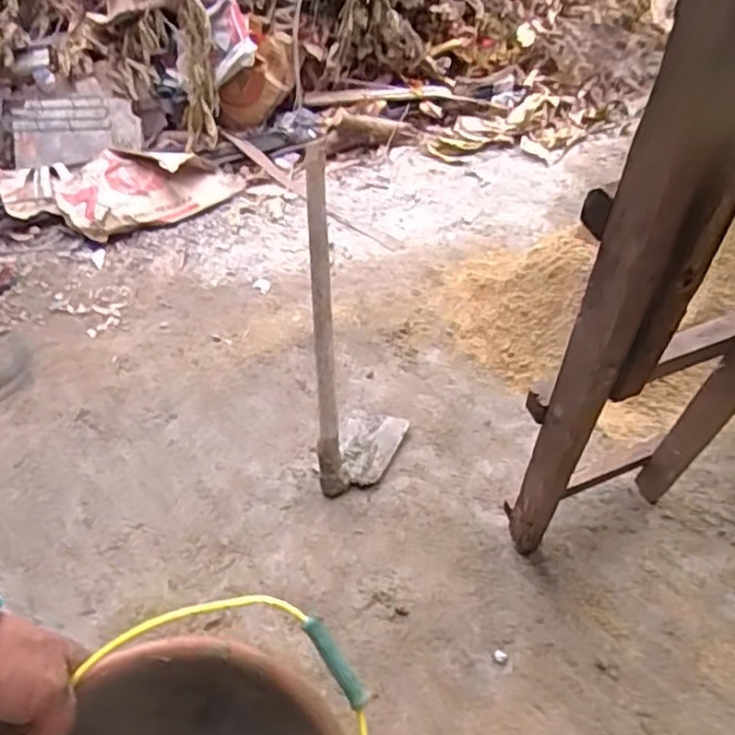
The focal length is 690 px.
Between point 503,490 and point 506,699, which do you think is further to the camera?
point 503,490

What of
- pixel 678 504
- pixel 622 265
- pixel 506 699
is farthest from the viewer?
pixel 678 504

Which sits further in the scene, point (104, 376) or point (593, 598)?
point (104, 376)

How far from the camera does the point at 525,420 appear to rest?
1.715 m

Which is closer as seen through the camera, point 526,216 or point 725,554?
point 725,554

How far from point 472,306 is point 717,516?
3.063ft

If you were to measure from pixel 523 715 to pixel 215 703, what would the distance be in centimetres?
70.9

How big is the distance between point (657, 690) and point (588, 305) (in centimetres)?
75.0

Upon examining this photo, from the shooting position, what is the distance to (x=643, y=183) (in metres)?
0.662

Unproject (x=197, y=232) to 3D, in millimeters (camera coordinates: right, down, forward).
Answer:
(-663, -526, 2629)

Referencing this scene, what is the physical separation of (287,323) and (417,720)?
1.259 meters

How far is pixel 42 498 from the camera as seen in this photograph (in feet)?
5.492

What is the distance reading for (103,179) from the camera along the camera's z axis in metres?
2.696

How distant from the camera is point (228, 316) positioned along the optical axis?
219.8 centimetres

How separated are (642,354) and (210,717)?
0.618 metres

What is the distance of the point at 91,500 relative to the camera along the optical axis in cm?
166.3

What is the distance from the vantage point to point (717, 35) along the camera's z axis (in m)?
0.541

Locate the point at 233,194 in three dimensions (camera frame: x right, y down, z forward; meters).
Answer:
(-0.558, -0.722, 2.804)

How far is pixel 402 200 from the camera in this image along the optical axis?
106.52 inches

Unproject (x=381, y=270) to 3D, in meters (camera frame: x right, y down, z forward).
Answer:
(0.046, -0.338, 2.379)

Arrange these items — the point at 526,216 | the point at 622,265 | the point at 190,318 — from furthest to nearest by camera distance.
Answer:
the point at 526,216 → the point at 190,318 → the point at 622,265

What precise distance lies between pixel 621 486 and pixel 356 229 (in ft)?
4.892

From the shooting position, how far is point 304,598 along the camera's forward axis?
1397mm
